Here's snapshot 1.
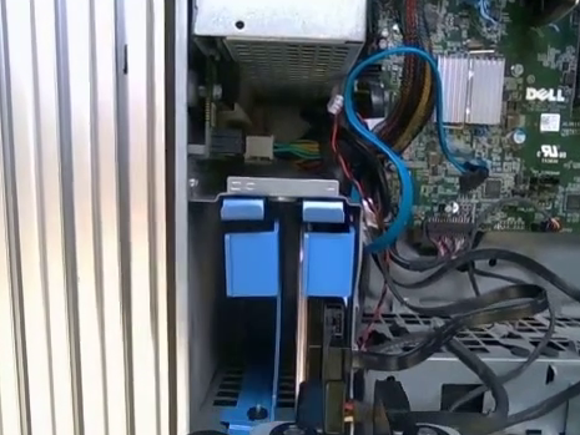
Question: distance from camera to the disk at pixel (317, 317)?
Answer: 20.6 cm.

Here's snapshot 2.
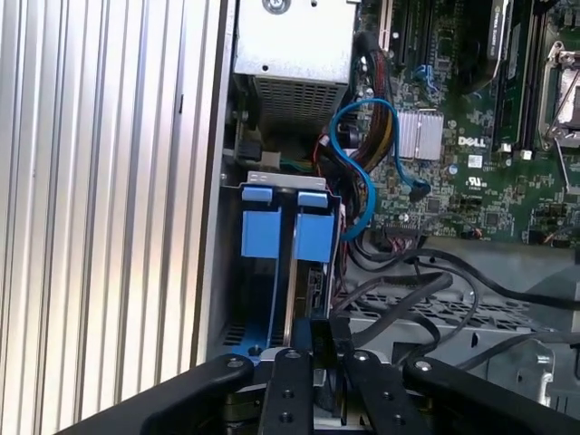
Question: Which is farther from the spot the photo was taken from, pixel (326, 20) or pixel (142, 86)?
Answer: Pixel (142, 86).

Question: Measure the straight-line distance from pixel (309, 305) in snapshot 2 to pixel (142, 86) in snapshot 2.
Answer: 28.6 cm.

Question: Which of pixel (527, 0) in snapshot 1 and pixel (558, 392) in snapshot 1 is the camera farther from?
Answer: Pixel (527, 0) in snapshot 1.

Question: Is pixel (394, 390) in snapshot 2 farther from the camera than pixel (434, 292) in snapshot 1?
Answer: No.

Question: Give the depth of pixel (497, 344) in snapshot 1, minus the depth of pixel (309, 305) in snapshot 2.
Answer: 7.3 cm.

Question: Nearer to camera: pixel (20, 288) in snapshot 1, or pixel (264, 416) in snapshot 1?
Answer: Pixel (264, 416) in snapshot 1.

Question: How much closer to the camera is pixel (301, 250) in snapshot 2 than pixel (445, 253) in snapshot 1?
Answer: 12.4 cm.

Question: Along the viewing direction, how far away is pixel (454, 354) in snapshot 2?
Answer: 26.2 cm.

